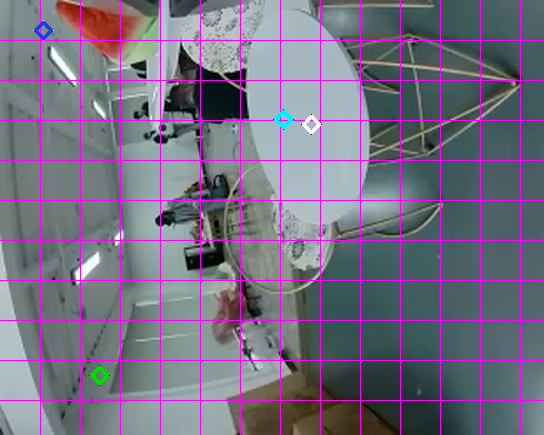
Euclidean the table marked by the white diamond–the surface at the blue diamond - 14.9 ft
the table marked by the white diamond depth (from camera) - 1.9 ft
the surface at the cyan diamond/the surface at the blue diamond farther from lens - The surface at the blue diamond
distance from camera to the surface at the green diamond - 10.3 ft
